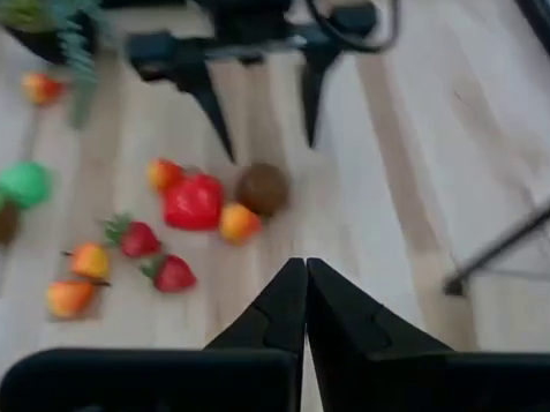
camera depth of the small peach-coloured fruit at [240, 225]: 319 mm
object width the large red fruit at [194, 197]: 52 mm
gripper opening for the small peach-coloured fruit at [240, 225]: 32 mm
